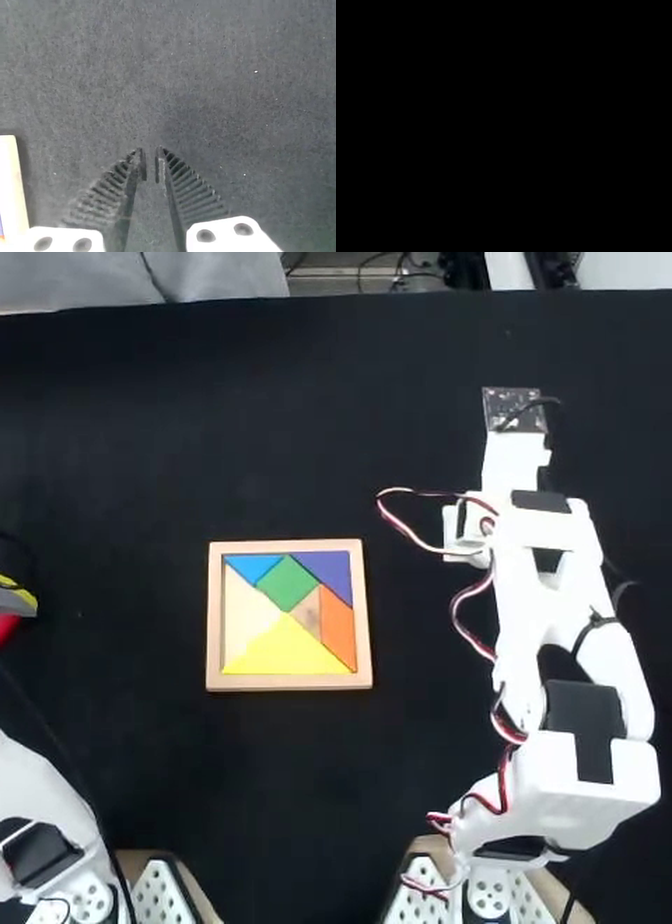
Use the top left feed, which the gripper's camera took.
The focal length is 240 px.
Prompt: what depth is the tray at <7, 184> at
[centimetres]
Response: 13.9 cm

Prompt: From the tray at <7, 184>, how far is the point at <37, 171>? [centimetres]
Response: 1.6 cm

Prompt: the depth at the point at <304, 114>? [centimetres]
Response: 14.0 cm

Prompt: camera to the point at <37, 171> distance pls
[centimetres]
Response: 14.6 cm

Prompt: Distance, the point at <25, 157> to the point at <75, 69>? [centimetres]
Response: 6.2 cm

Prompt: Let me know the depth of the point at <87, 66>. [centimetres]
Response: 13.9 cm

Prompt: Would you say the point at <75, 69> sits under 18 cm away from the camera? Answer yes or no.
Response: yes

